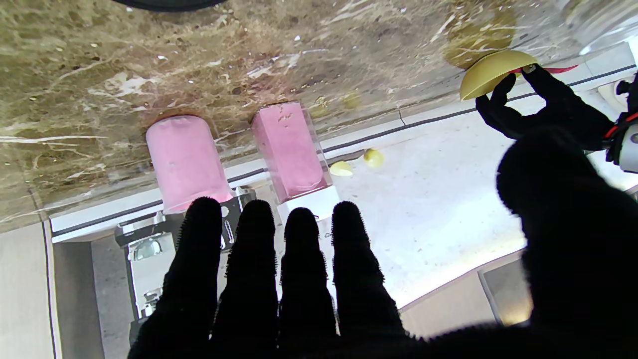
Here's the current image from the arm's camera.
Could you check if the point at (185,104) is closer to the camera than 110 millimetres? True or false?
false
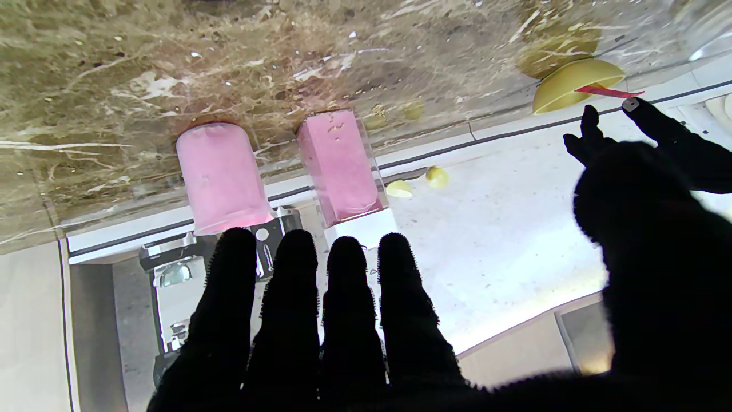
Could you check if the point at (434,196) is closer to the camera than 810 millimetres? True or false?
true
